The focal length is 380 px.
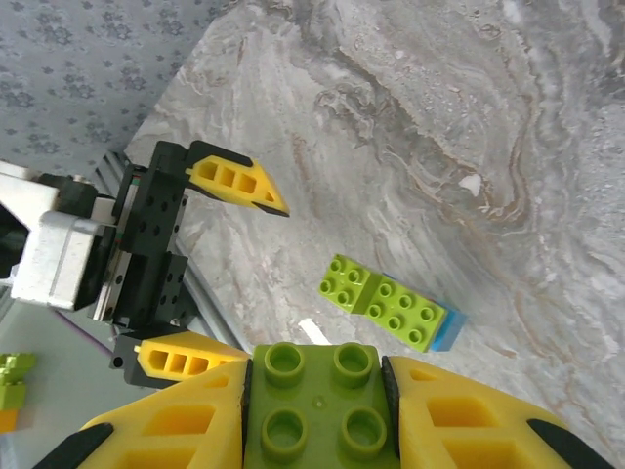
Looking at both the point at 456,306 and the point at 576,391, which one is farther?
the point at 456,306

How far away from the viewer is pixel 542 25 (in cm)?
35.3

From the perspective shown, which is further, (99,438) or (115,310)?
(115,310)

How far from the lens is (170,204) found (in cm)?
24.9

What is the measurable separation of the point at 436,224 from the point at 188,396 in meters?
0.325

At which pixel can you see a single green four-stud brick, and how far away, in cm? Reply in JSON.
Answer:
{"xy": [317, 405], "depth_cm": 8.2}

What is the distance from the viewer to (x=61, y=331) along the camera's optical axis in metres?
0.653

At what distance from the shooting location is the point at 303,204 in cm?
45.0

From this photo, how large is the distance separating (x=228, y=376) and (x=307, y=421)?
0.019 metres

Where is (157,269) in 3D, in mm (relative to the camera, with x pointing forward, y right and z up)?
(256, -105, -23)

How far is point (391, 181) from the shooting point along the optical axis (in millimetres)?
398

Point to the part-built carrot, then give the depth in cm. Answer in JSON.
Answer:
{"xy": [392, 304], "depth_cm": 25.7}

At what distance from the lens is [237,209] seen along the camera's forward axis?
0.504 meters

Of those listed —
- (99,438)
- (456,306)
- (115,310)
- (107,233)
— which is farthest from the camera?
(456,306)

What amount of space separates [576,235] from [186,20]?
26.41 inches

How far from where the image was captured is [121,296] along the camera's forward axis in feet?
0.800

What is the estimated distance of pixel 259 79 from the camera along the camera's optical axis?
0.540 metres

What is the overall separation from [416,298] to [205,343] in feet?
0.457

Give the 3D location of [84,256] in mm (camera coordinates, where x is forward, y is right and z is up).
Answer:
(167, -101, -10)
